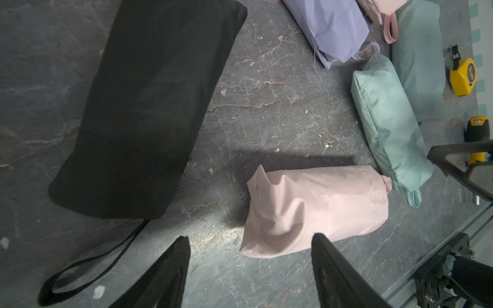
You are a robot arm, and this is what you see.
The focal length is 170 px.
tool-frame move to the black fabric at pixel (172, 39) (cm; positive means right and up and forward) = (-4.8, 9.7, 6.2)
